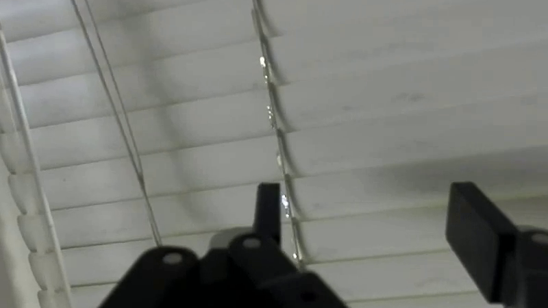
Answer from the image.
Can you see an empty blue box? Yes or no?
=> No.
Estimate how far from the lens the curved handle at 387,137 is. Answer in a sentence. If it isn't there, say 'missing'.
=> missing
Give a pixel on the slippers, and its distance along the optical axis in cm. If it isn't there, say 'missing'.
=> missing
